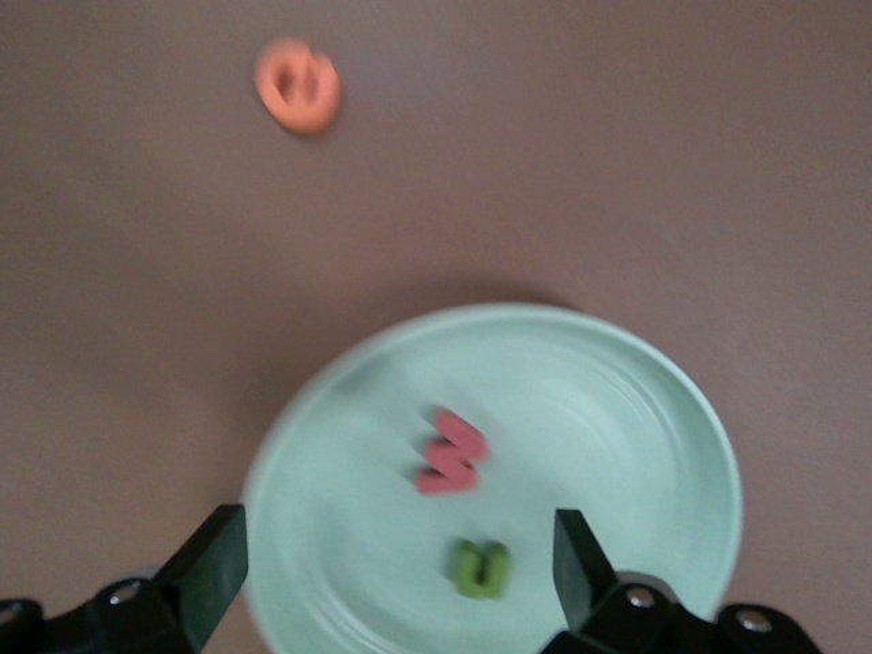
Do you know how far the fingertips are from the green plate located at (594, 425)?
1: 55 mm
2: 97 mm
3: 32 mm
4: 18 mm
2
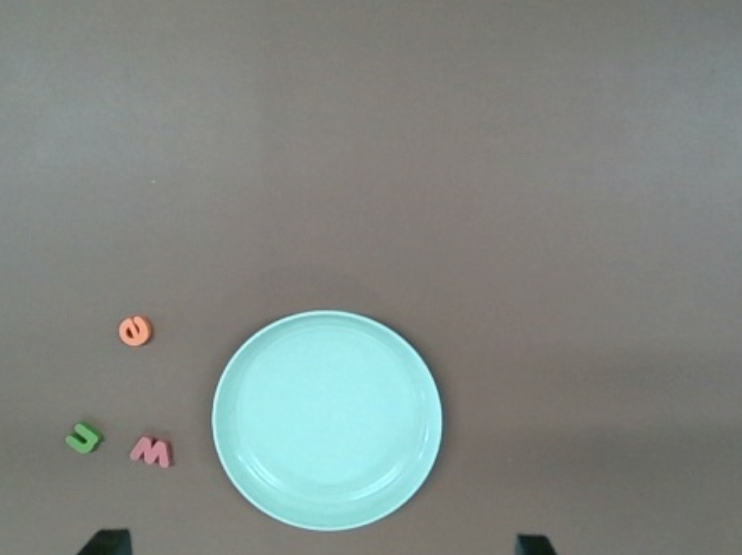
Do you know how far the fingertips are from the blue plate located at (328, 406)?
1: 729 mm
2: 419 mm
2
